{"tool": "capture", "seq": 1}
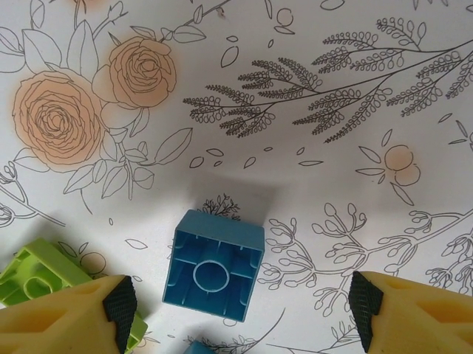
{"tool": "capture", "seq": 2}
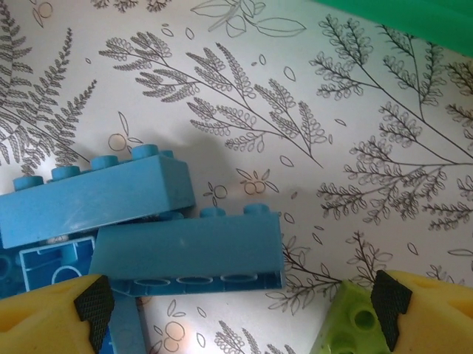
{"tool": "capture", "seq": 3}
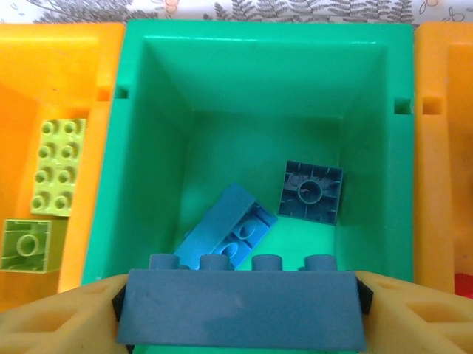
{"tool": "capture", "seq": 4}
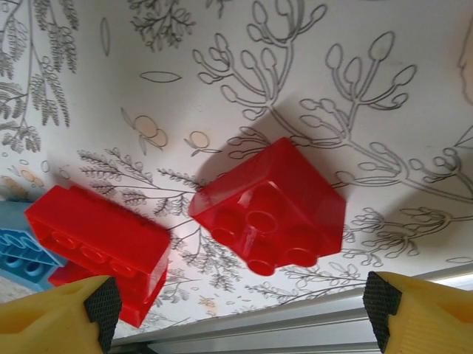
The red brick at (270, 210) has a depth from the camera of 0.074 m.
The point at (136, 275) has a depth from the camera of 0.138 m.
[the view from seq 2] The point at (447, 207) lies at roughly 0.113 m from the camera.
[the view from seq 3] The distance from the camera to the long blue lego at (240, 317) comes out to 0.069 m.
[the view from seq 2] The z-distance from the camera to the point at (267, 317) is 0.121 m.
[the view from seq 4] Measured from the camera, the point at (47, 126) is 0.120 m away.
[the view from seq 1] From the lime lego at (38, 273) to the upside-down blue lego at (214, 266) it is 0.080 m.
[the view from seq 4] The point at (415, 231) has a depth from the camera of 0.090 m.
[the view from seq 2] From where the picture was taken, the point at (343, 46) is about 0.119 m away.
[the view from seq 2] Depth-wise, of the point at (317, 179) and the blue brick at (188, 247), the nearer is the blue brick at (188, 247).
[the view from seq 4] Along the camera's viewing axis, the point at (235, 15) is 0.066 m out.
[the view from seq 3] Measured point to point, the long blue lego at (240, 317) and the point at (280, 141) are 0.133 m apart.
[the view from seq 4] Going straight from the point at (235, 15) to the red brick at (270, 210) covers 0.048 m.
